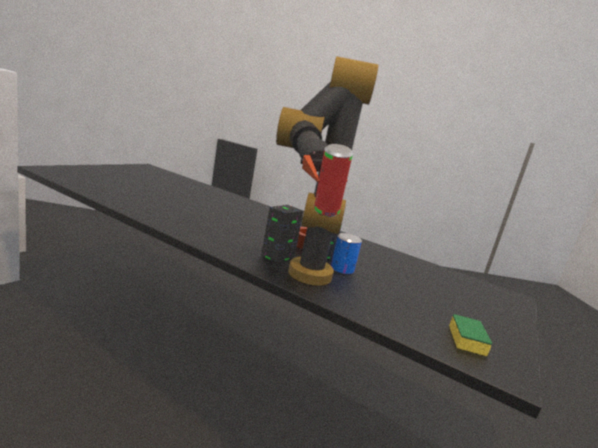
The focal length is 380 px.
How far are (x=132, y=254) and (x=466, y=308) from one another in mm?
2232

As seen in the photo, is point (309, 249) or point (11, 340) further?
point (11, 340)

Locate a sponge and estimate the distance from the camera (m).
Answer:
(470,335), 0.869 m

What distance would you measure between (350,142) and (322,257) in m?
0.31

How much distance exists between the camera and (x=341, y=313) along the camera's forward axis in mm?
927

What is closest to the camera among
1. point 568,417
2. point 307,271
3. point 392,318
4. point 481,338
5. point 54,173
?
point 481,338

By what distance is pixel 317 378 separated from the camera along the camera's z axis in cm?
176.8

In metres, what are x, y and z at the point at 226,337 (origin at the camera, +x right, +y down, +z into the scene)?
(-0.367, 0.571, 1.934)

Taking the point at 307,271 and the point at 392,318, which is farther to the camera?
the point at 307,271

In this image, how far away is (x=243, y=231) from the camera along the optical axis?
4.453 feet

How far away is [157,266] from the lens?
2.53 metres

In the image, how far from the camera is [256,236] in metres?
1.34

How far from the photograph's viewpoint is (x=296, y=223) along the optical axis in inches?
45.71

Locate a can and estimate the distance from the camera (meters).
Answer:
(346, 253), 1.139 meters

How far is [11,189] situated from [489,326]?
2157 mm

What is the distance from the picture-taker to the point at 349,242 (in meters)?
1.13

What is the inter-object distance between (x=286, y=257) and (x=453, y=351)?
1.745 feet

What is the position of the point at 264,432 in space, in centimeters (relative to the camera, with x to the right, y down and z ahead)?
(-12.6, 77.2, 141.8)

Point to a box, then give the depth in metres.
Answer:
(282, 232), 1.119 metres

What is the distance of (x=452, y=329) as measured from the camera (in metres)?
0.94
